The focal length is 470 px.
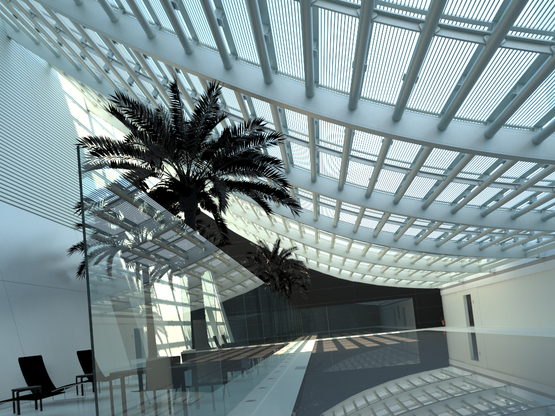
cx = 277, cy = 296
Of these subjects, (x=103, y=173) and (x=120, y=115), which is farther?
(x=120, y=115)

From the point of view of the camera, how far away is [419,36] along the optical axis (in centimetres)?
766

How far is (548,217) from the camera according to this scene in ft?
49.3

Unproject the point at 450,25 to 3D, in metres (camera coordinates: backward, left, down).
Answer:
(-6.93, -2.54, -3.97)

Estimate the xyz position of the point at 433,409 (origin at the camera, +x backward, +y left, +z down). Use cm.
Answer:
(-623, -206, 150)

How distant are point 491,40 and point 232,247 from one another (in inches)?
1402

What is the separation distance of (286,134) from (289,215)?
9.09 m

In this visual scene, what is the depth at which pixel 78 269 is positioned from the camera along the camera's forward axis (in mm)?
16953

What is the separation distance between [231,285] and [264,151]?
9044mm

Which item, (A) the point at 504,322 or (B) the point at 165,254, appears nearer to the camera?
(B) the point at 165,254

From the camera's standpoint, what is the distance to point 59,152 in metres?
18.7

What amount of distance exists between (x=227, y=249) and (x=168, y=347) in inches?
1470

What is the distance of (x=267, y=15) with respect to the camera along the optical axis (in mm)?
8503

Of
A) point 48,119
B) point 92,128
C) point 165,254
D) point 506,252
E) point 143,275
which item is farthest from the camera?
point 92,128

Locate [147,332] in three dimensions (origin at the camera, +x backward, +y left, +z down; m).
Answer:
(-4.27, 1.17, 0.33)

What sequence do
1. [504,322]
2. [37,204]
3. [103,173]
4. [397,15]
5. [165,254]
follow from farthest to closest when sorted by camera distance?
[504,322]
[37,204]
[397,15]
[165,254]
[103,173]

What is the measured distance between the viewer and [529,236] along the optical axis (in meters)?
18.4

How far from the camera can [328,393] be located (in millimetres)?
8605

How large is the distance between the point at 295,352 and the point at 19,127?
14209 mm

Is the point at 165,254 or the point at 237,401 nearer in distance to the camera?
the point at 165,254

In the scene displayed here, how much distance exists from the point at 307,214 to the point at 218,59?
1228 cm

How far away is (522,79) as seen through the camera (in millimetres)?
8163

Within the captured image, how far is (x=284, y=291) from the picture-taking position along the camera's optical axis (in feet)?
130
